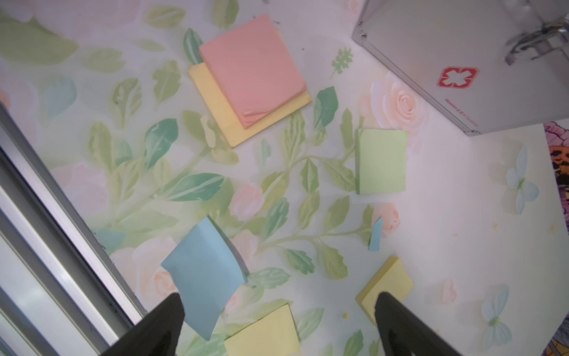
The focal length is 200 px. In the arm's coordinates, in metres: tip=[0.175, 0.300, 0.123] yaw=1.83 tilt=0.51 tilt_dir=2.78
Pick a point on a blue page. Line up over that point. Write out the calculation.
Blue page: pixel (202, 266)
Where the gripper would land: (244, 229)
Gap right in the picture ≈ -0.044 m
Gap up in the picture ≈ -0.032 m
Picture right, in the arm's axes = (cos(yaw), sin(yaw)) = (cos(1.83), sin(1.83)) = (-0.256, 0.967)
Picture up, in the arm's axes = (-sin(yaw), cos(yaw)) = (-0.967, -0.256)
Move = gap right × picture right + gap up × picture up = -0.044 × (-0.256, 0.967) + (-0.032) × (-0.967, -0.256) = (0.042, -0.034) m
Goal = tip + move = (0.175, 0.300) + (0.042, -0.034) = (0.217, 0.266) m
Length of the move = √(0.042² + (-0.034)²) = 0.054 m
Lined up already (within 0.02 m)? 0.054 ≥ 0.02, so no
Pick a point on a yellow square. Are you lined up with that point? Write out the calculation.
Yellow square: pixel (392, 279)
Where the gripper would land: (244, 229)
Gap right in the picture ≈ 0.197 m
Gap up in the picture ≈ -0.077 m
Picture right, in the arm's axes = (cos(yaw), sin(yaw)) = (cos(1.83), sin(1.83)) = (-0.256, 0.967)
Picture up, in the arm's axes = (-sin(yaw), cos(yaw)) = (-0.967, -0.256)
Move = gap right × picture right + gap up × picture up = 0.197 × (-0.256, 0.967) + (-0.077) × (-0.967, -0.256) = (0.024, 0.210) m
Goal = tip + move = (0.175, 0.300) + (0.024, 0.210) = (0.199, 0.510) m
Length of the move = √(0.024² + 0.210²) = 0.211 m
Lined up (within 0.02 m)? 0.211 ≥ 0.02, so no
